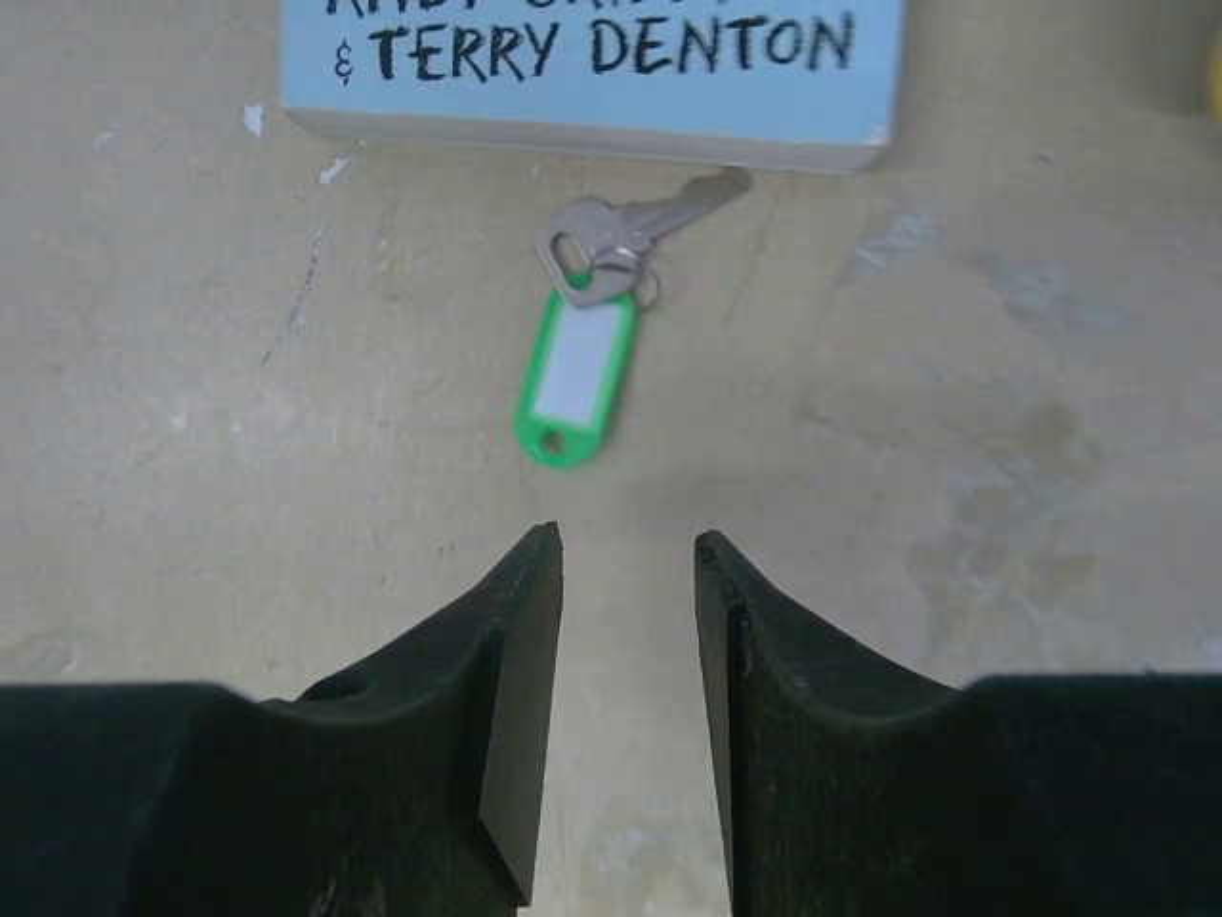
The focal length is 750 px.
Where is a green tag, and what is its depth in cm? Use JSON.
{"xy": [569, 386], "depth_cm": 18.2}
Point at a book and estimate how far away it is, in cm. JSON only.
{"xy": [757, 85], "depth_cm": 15.5}
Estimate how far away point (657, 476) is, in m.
0.19
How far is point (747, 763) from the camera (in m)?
0.08
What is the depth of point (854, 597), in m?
0.19
